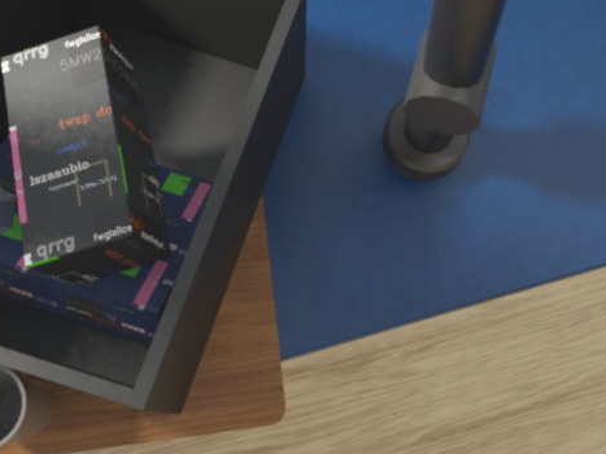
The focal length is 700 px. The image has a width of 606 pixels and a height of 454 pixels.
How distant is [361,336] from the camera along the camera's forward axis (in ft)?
2.336

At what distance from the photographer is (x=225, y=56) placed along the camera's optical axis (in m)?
0.778

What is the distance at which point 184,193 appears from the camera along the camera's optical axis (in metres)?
0.680

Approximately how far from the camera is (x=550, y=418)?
1.554 m

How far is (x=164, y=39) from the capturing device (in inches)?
31.11

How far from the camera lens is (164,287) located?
0.610 meters

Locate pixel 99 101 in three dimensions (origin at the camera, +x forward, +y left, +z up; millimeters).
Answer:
(563, 156, 96)

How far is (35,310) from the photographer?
708mm

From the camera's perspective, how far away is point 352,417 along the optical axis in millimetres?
1555

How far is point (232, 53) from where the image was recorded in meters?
0.766

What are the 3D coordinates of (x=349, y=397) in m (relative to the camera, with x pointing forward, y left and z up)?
(1.567, -0.106, -0.384)
